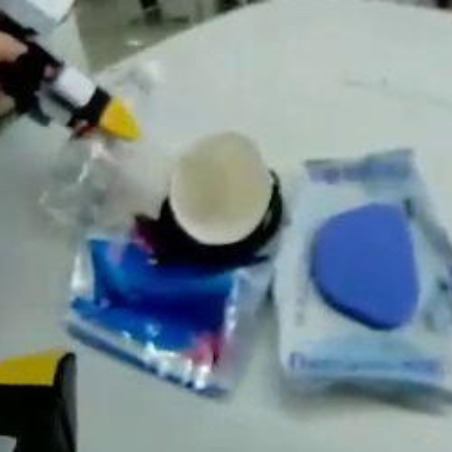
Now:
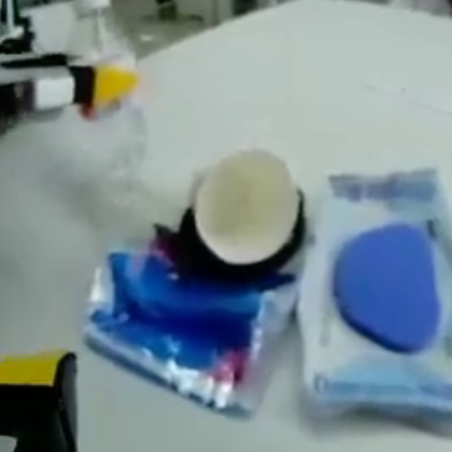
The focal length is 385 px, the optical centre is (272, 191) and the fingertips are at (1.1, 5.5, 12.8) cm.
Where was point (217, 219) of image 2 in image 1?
[192, 201]
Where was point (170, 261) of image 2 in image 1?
[150, 247]
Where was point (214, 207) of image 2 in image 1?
[188, 189]
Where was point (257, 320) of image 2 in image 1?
[231, 298]
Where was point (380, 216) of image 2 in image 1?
[357, 197]
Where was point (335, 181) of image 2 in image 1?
[311, 165]
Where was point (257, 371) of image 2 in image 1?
[234, 350]
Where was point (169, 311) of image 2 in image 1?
[147, 295]
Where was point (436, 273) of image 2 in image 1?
[415, 251]
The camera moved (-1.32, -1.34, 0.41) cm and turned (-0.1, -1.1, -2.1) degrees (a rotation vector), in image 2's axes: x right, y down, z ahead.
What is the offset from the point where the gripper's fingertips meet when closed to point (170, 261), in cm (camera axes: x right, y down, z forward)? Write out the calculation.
Same point in image 1: (150, 247)
Lens distortion: small
Without the rotation = (150, 247) rotated by (0.1, 1.1, 2.1) degrees = (156, 242)
Shift in y = 242 - 261 = -19 px
Pixels from centre = 242 - 191 = 51 px
Depth = (focal length × move down - pixels from centre × move ahead) / shift = (385 × (-1.34) - 51 × 0.41) / (-19) = (-515.9 - 20.91) / (-19) = -536.81 / (-19) = 28.3 cm
Right of the camera ≈ -7.8 cm
Down from the camera ≈ 5.3 cm
From the fingertips = (right, down, depth) - fingertips = (-7.8, 5.3, 28.3) - (1.1, 5.5, 12.8) = (-8.9, -0.2, 15.5) cm
Is that point where the fingertips would close? no
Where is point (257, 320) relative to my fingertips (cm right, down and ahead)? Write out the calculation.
Same point in image 1: (231, 298)
Lens distortion: too large to triangulate
Depth ≈ 20.8 cm
Right of the camera ≈ -0.8 cm
Down from the camera ≈ 7.3 cm
From the fingertips = (right, down, depth) - fingertips = (-0.8, 7.3, 20.8) - (1.1, 5.5, 12.8) = (-1.9, 1.8, 8.0) cm
Is that point where the fingertips would close? no
